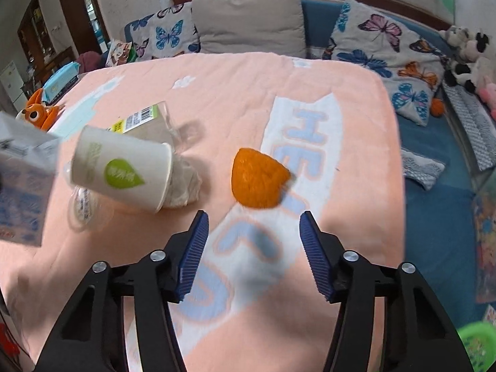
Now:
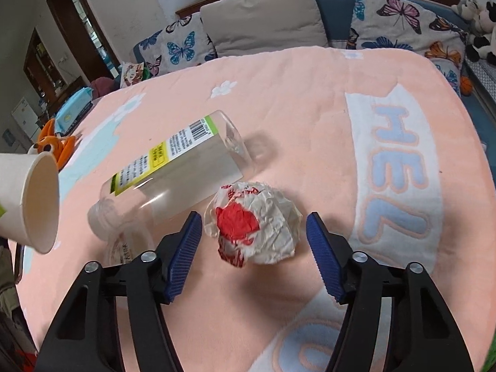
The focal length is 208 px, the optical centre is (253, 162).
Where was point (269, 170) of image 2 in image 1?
[193, 148]
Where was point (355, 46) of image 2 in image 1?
[329, 55]
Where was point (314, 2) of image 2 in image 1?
[300, 8]
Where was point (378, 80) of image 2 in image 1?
[313, 88]
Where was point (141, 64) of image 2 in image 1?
[129, 43]
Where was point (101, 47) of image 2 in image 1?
[95, 20]
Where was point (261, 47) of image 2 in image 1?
[241, 44]
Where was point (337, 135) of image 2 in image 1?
[253, 129]
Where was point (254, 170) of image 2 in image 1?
[183, 147]
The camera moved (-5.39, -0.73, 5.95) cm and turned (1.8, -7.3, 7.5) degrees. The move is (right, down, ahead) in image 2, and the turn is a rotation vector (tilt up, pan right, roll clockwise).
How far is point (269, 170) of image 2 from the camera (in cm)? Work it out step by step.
Same point in image 1: (193, 148)
Lens distortion: small
Corrected for the turn = (193, 148) rotated by (-1.8, 7.3, -7.5) degrees = (220, 161)
Parallax in x = 220 − 269 = -49 px
Pixels from centre = 220 − 253 = -33 px
Depth = (focal length × move right − pixels from centre × move ahead) / parallax = (208 × (-5.39) − (-33) × 5.95) / (-49) = (-1121.12 − (-196.35)) / (-49) = -924.77 / (-49) = 18.9 cm
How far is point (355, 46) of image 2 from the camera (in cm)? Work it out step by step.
Same point in image 1: (329, 55)
Lens distortion: too large to triangulate
Depth ≈ 74.2 cm
